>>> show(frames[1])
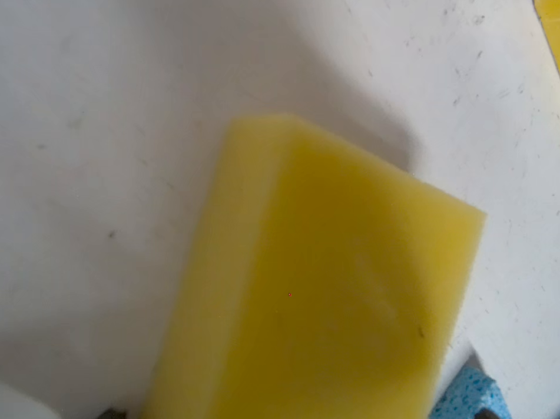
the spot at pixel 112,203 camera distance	9.1 centimetres
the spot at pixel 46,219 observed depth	8.5 centimetres
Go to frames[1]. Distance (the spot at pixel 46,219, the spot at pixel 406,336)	8.2 centimetres
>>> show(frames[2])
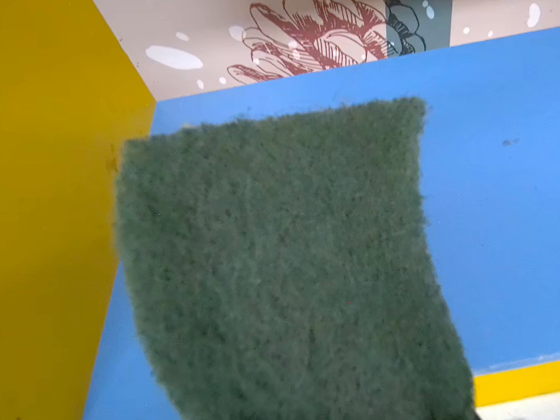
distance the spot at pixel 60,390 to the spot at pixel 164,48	42.9 centimetres
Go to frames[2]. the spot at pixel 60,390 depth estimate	15.6 centimetres
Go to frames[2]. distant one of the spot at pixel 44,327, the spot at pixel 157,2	the spot at pixel 157,2
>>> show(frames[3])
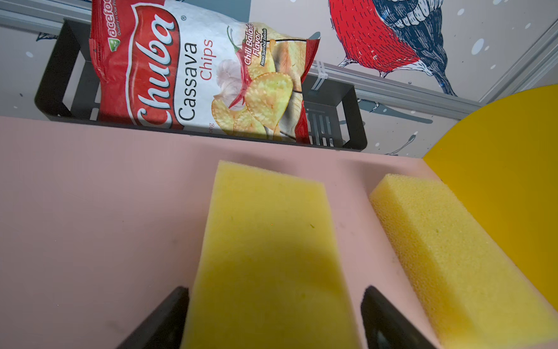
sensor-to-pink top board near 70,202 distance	11.6 centimetres
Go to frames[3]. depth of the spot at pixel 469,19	39.1 centimetres
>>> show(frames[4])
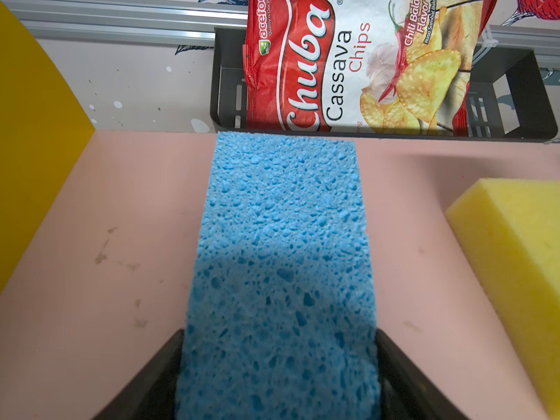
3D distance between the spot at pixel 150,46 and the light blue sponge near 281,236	37.7 centimetres
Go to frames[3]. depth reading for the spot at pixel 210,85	26.5 centimetres
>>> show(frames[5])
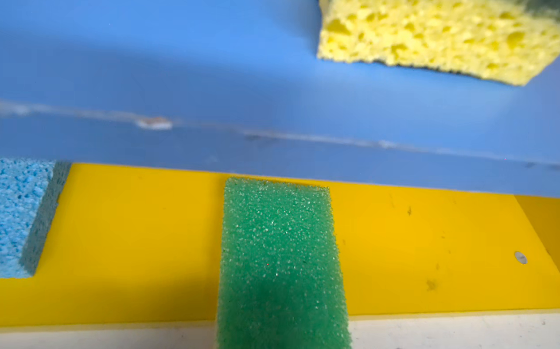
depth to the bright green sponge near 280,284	15.3 centimetres
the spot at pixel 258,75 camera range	6.2 centimetres
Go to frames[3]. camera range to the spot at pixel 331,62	40.4 centimetres
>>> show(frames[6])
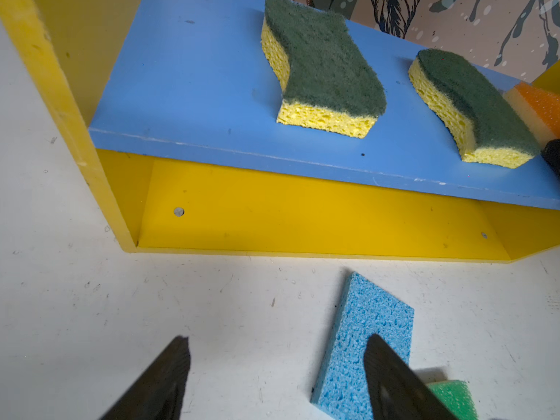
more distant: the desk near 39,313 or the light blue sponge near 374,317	the light blue sponge
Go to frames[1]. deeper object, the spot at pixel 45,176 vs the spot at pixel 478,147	the spot at pixel 478,147
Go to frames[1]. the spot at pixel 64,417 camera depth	9.3 centimetres
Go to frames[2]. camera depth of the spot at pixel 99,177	20.2 centimetres
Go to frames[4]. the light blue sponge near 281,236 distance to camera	9.7 centimetres
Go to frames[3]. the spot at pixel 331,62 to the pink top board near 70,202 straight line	41.7 centimetres
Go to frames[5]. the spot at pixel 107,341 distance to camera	14.6 centimetres
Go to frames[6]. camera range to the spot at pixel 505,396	27.3 centimetres
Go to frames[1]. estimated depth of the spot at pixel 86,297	9.1 centimetres
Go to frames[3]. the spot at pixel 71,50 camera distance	24.6 centimetres
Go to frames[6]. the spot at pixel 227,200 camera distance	26.5 centimetres
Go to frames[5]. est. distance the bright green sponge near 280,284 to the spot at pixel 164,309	6.2 centimetres
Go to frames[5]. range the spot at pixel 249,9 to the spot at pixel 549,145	7.7 centimetres
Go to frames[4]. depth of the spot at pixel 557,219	11.6 centimetres
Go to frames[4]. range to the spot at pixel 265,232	9.7 centimetres
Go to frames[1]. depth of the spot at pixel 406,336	9.1 centimetres
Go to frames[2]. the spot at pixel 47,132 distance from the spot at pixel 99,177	3.1 centimetres
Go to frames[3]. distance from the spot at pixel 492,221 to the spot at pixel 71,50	49.0 centimetres
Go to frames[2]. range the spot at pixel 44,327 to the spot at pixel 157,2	40.3 centimetres
